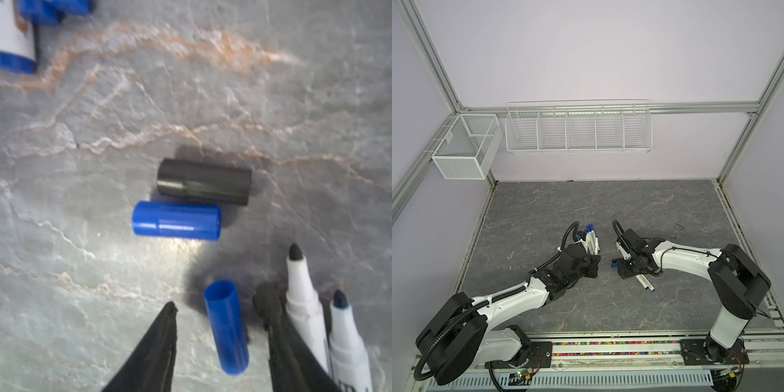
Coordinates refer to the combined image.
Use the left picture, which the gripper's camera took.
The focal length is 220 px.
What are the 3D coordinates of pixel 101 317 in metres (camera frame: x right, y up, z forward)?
(-0.049, -0.060, 0.125)

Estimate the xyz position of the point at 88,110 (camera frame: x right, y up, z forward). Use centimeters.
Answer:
(-4.6, 3.5, 10.1)

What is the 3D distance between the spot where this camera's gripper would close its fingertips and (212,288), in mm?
11

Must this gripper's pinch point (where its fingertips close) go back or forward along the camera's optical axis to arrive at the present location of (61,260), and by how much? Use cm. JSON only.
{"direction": "forward", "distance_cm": 3.0}

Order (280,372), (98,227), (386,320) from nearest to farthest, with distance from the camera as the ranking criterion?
(280,372)
(386,320)
(98,227)

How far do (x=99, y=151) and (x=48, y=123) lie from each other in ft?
0.092

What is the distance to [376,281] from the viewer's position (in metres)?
0.078

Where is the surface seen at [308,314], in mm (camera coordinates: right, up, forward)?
(42, -41, 79)

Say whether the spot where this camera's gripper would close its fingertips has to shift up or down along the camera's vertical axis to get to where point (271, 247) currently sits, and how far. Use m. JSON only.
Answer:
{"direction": "up", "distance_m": 0.028}

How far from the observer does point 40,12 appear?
8.7cm

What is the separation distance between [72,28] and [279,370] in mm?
136

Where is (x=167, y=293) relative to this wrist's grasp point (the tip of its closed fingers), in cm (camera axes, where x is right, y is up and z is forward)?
(-2.3, 0.4, 1.4)

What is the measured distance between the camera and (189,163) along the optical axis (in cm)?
8.2

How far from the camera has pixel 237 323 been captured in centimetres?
8.9

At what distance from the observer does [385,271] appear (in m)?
0.076

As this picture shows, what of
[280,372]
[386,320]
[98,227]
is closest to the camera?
[280,372]

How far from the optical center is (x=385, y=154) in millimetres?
68

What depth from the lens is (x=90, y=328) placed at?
130 mm

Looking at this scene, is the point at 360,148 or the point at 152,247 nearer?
the point at 360,148

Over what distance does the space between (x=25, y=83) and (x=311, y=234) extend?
0.455ft

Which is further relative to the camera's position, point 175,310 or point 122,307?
point 122,307

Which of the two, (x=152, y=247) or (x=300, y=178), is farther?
(x=152, y=247)

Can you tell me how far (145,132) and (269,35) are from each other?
0.058 m

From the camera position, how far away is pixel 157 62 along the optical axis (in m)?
0.087

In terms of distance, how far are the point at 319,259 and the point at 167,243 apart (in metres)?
0.065

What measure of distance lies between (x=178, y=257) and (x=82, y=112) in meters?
0.073

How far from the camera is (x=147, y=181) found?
0.326 feet
